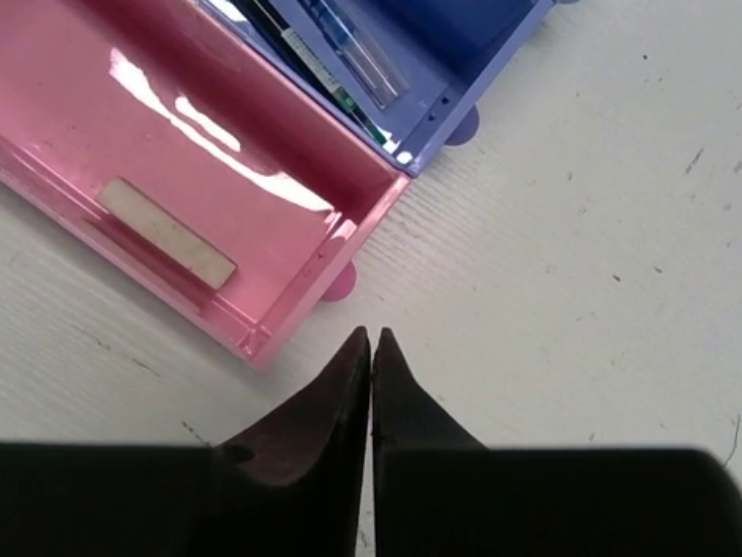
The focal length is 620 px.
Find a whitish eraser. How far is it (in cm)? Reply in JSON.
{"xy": [122, 201], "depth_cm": 22.0}
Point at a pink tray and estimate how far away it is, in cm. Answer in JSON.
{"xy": [48, 52], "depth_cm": 23.2}
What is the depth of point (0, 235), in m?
0.233
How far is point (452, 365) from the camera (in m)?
0.271
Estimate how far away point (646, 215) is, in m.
0.288
